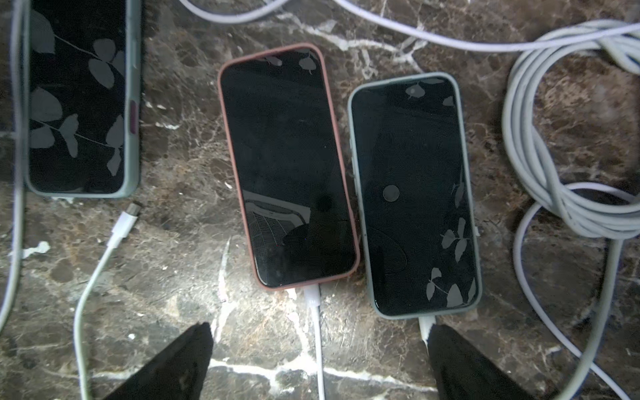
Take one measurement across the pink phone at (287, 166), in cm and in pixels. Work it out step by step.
Real size ≈ 7.4 cm
Endpoints: (235, 177), (342, 156)
Size in pixels = √((342 − 235)² + (177 − 156)²) = 109 px
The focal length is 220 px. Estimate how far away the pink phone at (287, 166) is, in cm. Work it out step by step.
Depth = focal length × real size / size in pixels = 220 × 7.4 / 109 = 14.9 cm
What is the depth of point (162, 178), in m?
0.161
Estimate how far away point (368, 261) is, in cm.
15.1
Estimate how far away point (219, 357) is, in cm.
16.2
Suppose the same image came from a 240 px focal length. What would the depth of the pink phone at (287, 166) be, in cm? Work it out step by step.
Depth = focal length × real size / size in pixels = 240 × 7.4 / 109 = 16.3 cm
